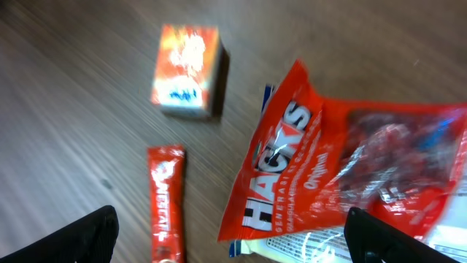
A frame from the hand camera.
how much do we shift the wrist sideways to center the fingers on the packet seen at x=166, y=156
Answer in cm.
5.9 cm left
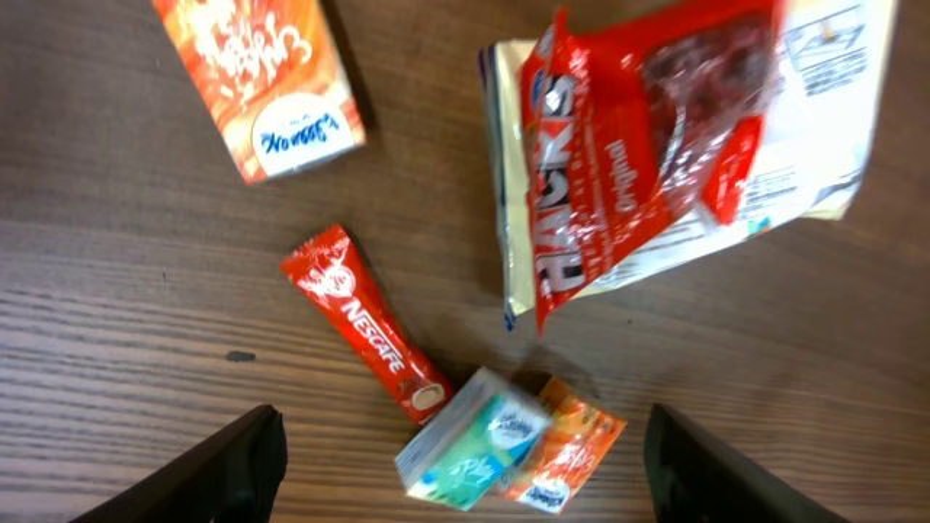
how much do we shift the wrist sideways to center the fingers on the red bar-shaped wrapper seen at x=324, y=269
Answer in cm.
6.3 cm left
